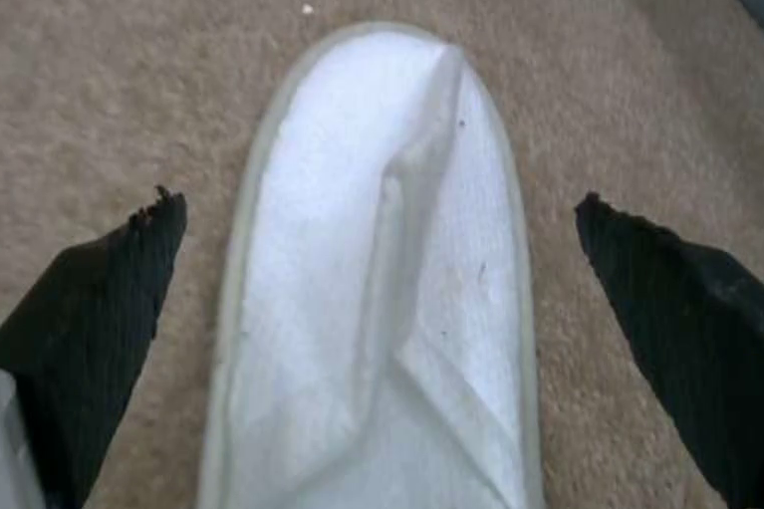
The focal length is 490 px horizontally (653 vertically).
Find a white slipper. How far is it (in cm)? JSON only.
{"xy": [373, 402], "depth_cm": 14.0}
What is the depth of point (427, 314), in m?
0.159
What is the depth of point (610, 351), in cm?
18.0
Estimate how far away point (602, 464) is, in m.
0.154
